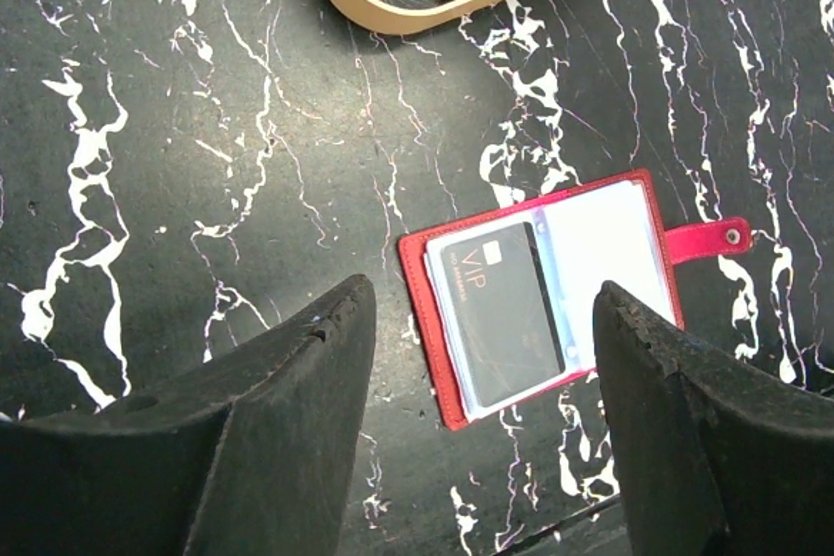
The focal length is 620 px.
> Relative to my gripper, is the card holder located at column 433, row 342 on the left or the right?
left
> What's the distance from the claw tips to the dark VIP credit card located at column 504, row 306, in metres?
approx. 0.175 metres
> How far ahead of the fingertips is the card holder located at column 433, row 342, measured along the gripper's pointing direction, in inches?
approx. 2.7 inches
